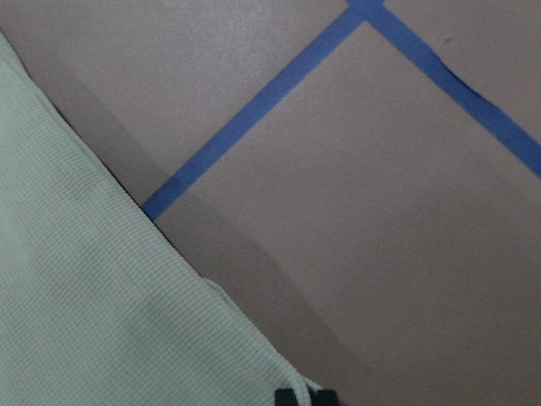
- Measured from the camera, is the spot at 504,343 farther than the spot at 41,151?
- nope
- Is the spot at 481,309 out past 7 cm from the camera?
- yep
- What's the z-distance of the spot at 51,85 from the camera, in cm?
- 20.8 cm
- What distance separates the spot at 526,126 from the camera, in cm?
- 16.1 cm
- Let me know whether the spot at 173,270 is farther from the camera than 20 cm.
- nope
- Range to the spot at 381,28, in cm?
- 17.7 cm
